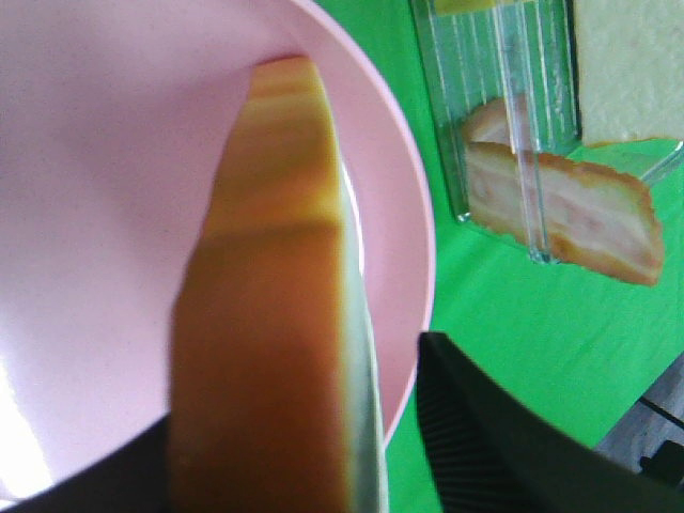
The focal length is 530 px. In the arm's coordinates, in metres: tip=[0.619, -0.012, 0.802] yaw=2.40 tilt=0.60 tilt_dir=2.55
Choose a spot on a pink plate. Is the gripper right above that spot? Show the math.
Pink plate: pixel (122, 98)
Where the gripper would land: (219, 277)
Gap right in the image ≈ -0.026 m
Gap up in the image ≈ 0.058 m
Image right, in the arm's axes = (cos(yaw), sin(yaw)) = (cos(2.40), sin(2.40)) = (-0.737, 0.675)
Image up, in the arm's axes = (-sin(yaw), cos(yaw)) = (-0.675, -0.737)
Move = gap right × image right + gap up × image up = -0.026 × (-0.737, 0.675) + 0.058 × (-0.675, -0.737) = (-0.020, -0.060) m
New position = tip + move = (0.619, -0.012) + (-0.020, -0.060) = (0.599, -0.072) m
Length of the move = √((-0.020)² + (-0.060)²) = 0.063 m
Lined up (within 0.02 m)? 0.063 ≥ 0.02, so no
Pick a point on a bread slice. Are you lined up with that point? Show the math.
Bread slice: pixel (631, 58)
Where the gripper would land: (219, 277)
Gap right in the image ≈ 0.197 m
Gap up in the image ≈ 0.077 m
Image right, in the arm's axes = (cos(yaw), sin(yaw)) = (cos(2.40), sin(2.40)) = (-0.737, 0.675)
Image up, in the arm's axes = (-sin(yaw), cos(yaw)) = (-0.675, -0.737)
Move = gap right × image right + gap up × image up = 0.197 × (-0.737, 0.675) + 0.077 × (-0.675, -0.737) = (-0.197, 0.076) m
New position = tip + move = (0.619, -0.012) + (-0.197, 0.076) = (0.422, 0.064) m
Length of the move = √((-0.197)² + 0.076²) = 0.211 m
Lined up (within 0.02 m)? 0.211 ≥ 0.02, so no
